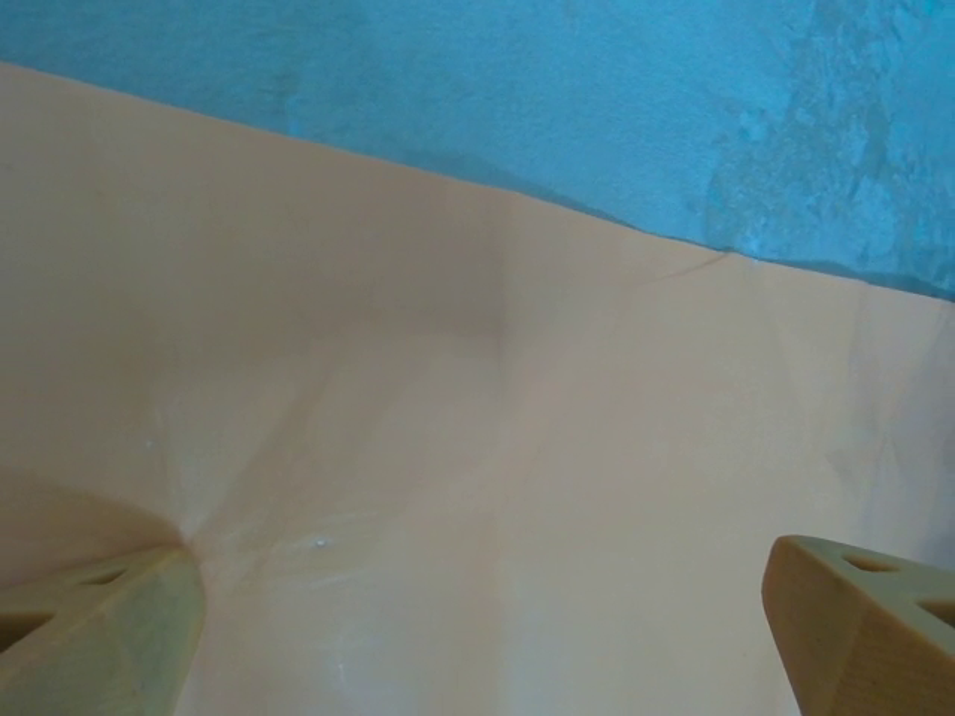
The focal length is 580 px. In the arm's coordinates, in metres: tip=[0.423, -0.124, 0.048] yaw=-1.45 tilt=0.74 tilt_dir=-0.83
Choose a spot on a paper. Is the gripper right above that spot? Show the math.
Paper: pixel (479, 446)
Going straight down, the gripper lands at: (390, 517)
Error right in the picture ≈ 0.022 m
Error up in the picture ≈ 0.011 m
Picture right, in the arm's axes = (cos(yaw), sin(yaw)) = (cos(-1.45), sin(-1.45)) = (0.121, -0.993)
Picture up, in the arm's axes = (-sin(yaw), cos(yaw)) = (0.993, 0.121)
Move = error right * picture right + error up * picture up = 0.022 * (0.121, -0.993) + 0.011 * (0.993, 0.121) = (0.014, -0.021) m
Target = tip + move = (0.423, -0.124) + (0.014, -0.021) = (0.437, -0.145) m
Distance to move = sqrt(0.014^2 + (-0.021)^2) = 0.025 m
Lined up (within 0.02 m)? 0.025 >= 0.02, so no
